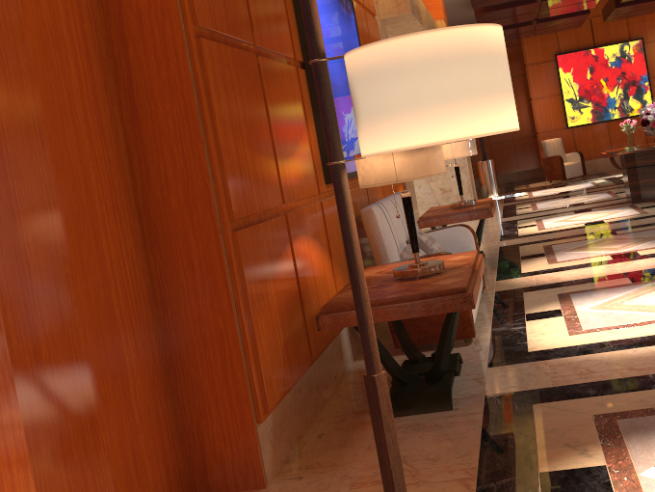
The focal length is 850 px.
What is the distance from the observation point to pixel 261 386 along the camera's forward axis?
3.58 m

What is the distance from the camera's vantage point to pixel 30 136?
2828mm

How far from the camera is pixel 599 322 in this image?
5209mm

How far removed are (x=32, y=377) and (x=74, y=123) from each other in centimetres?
95

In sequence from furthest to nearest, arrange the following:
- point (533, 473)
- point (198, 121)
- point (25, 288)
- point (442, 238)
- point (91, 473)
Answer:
point (442, 238), point (198, 121), point (533, 473), point (91, 473), point (25, 288)

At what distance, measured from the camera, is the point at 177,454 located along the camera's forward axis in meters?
3.56

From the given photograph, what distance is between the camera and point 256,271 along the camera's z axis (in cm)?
369

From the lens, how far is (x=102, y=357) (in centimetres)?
308

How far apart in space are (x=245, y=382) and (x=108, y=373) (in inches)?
23.8

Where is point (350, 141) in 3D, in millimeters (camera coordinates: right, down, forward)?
(159, -733, 5949)

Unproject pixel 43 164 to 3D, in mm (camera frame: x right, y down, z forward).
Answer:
(-940, -272, 2884)

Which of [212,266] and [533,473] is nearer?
[533,473]

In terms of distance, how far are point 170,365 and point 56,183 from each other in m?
0.97

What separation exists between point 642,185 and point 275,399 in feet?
29.7

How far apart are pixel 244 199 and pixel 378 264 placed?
190 cm

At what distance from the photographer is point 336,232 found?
5323 millimetres

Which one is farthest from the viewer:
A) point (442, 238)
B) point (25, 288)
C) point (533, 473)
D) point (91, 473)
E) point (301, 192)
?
point (442, 238)

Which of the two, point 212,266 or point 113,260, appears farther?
point 212,266

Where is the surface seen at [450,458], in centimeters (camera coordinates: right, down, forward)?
(49, 85, 346)

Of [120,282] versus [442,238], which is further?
[442,238]

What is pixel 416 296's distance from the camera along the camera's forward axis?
384cm

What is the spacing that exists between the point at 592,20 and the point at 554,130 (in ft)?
8.68

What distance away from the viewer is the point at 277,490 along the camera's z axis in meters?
3.50
